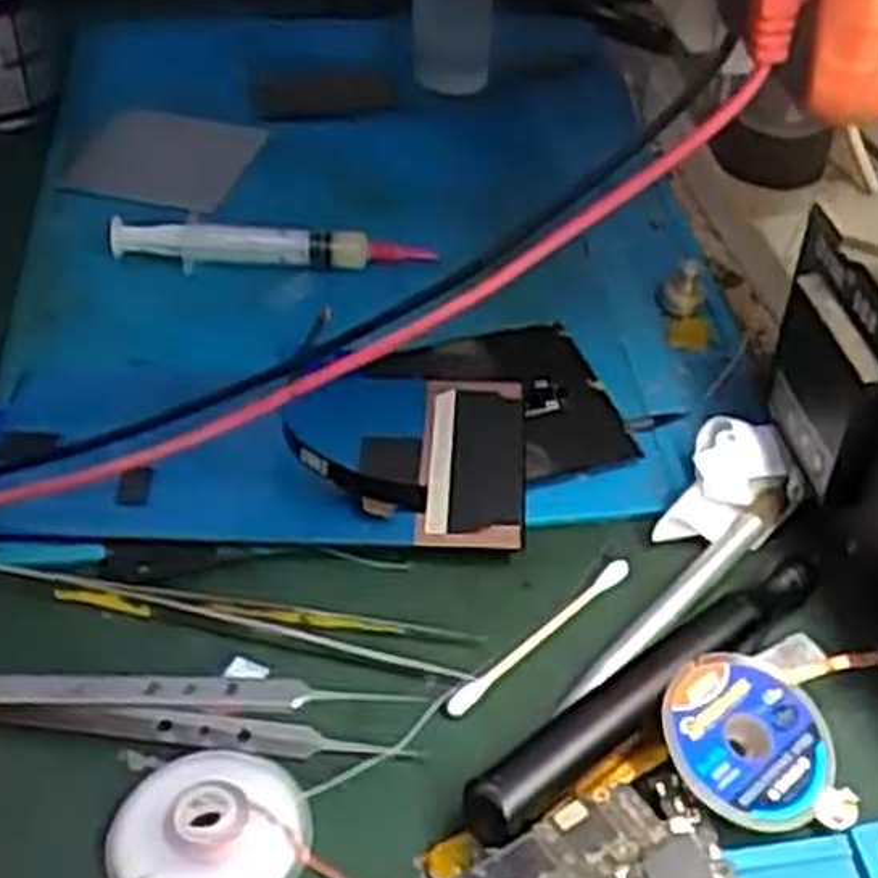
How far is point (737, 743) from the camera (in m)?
0.30
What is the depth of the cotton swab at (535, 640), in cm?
33.6
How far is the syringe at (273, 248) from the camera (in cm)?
45.0
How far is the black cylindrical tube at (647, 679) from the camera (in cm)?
31.5
